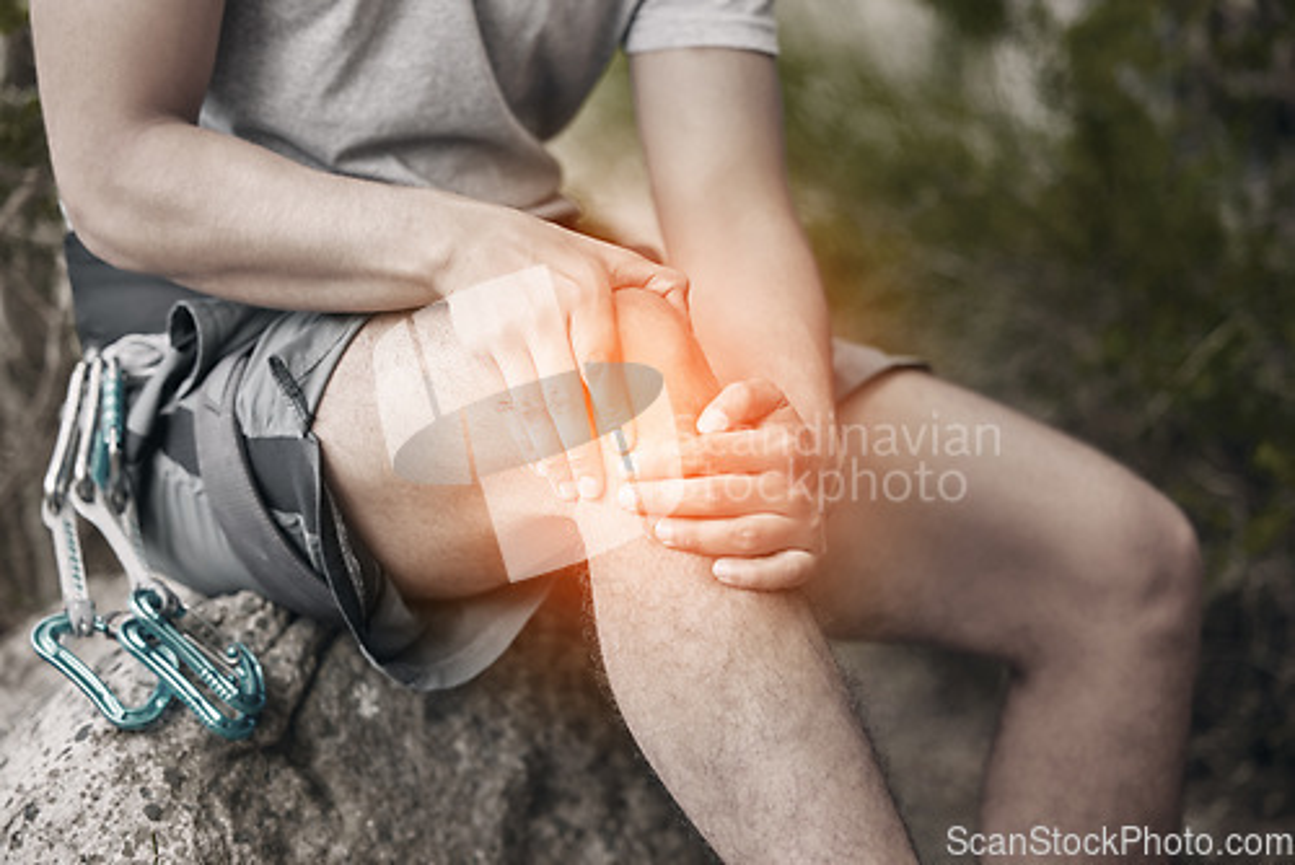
Query: How much deeper does point (742, 348) sit in the image than the gray shorts at (286, 470) (metres)?
Result: 0.15
Query: From the camera, how far is the teal carabiner at (198, 661) (metres)?
Result: 1.01
Query: Is point (493, 293) or is point (431, 68) the farther one from the camera?
Result: point (431, 68)
Query: Using depth, how far is the teal carabiner at (198, 661) from the gray shorts at (286, 470) (metres)?
Result: 0.12
Query: From where this photo was taken, how far away is point (415, 433) (metres)?
Result: 0.95
Query: Give an estimate of the distance between point (493, 293) and point (742, 348). Report lengths in metres.
Result: 0.24
Query: What is the distance between point (431, 68) and point (415, 433), measured point to point (metres)?
Result: 0.26
